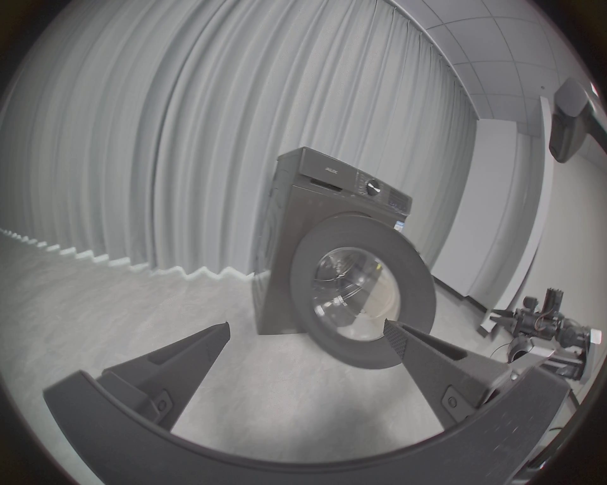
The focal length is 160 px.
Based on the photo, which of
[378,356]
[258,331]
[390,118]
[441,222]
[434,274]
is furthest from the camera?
[434,274]

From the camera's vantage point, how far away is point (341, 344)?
0.489 metres

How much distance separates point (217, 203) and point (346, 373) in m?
1.148

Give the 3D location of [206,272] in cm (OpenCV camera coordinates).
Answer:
(-67.1, 20.5, 104.4)

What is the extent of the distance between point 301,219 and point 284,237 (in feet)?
0.285

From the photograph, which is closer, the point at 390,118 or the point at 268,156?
the point at 268,156

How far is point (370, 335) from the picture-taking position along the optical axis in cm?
43.2

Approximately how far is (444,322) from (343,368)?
133.2 centimetres

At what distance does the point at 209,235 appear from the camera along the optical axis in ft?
3.150

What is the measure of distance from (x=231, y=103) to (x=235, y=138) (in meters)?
0.209

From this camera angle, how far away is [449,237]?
2063 mm

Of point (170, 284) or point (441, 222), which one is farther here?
point (441, 222)

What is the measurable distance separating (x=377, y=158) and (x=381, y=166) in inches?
3.45

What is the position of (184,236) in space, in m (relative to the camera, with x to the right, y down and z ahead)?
(-0.719, -0.035, 0.869)

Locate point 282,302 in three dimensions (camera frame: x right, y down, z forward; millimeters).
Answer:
(-88, 259, 679)

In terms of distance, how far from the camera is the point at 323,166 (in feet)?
1.625

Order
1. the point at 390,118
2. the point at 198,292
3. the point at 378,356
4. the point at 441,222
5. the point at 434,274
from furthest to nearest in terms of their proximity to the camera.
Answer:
1. the point at 434,274
2. the point at 441,222
3. the point at 390,118
4. the point at 198,292
5. the point at 378,356

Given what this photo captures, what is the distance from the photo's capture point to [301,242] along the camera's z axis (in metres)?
0.565

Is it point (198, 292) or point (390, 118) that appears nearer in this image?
point (198, 292)

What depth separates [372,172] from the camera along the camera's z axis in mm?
1173

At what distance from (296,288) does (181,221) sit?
2.591 feet

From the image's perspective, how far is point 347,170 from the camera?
530 mm

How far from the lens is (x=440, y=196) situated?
1635 millimetres
